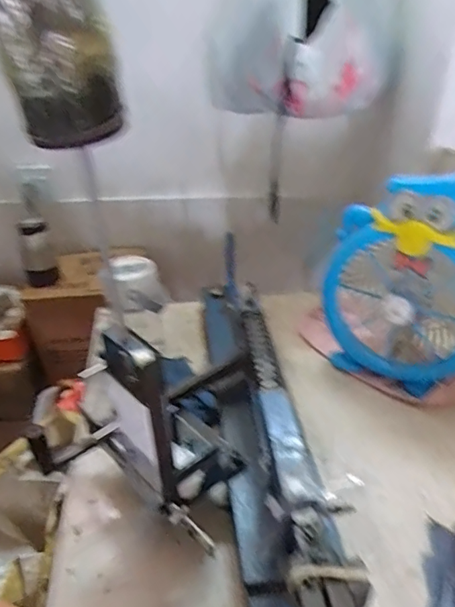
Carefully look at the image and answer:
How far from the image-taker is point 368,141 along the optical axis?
3.782ft

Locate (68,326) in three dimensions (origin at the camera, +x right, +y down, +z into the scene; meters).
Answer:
(-0.400, 0.058, 1.212)

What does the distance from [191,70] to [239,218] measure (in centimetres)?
37.5

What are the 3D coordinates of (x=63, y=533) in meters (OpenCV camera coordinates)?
(-0.186, 0.261, 0.535)

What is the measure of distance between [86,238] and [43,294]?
192 millimetres

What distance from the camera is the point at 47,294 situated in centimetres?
115.8

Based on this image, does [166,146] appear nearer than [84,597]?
No

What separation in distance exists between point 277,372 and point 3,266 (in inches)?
40.56

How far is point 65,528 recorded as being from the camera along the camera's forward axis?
1.764 ft

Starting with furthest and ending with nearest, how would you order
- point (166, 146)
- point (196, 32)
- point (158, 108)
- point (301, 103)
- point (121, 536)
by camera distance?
1. point (166, 146)
2. point (158, 108)
3. point (196, 32)
4. point (301, 103)
5. point (121, 536)

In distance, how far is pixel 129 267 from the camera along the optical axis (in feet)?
2.47

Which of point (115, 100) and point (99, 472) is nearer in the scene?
point (115, 100)

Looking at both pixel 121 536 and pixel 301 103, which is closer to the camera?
pixel 121 536

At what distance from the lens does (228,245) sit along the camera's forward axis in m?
0.87

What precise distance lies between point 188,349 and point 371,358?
305 mm

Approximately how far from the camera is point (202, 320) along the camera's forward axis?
905mm

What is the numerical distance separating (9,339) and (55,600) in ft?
2.75

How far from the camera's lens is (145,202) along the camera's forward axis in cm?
129.6

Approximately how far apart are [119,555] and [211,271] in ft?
3.08

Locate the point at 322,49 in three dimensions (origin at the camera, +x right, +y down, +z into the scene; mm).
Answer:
(141, -378, 750)

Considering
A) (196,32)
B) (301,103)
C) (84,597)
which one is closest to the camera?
(84,597)

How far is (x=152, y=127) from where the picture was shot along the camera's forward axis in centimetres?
106.3

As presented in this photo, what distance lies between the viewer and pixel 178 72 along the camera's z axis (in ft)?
3.20
